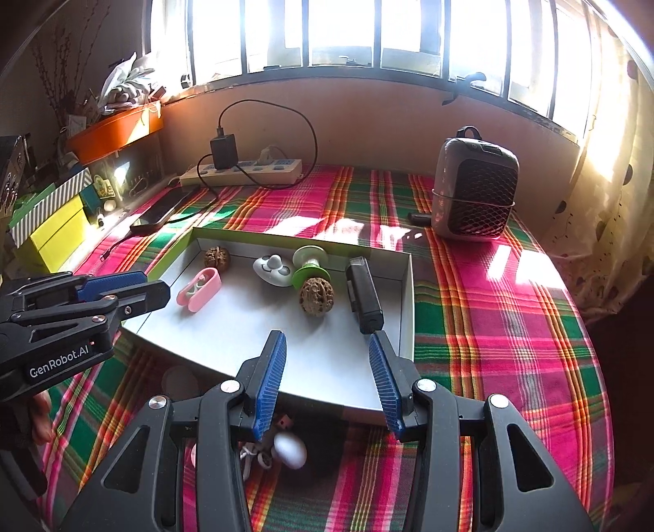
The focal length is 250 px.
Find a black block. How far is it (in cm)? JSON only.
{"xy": [364, 297], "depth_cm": 19.5}
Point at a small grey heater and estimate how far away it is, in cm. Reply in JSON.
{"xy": [474, 192], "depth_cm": 24.4}
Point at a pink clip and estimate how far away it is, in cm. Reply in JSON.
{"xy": [199, 289], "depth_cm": 21.2}
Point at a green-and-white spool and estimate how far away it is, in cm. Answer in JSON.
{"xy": [310, 264], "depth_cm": 22.4}
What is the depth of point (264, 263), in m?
0.23
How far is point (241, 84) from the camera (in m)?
0.41
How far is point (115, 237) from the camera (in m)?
0.33
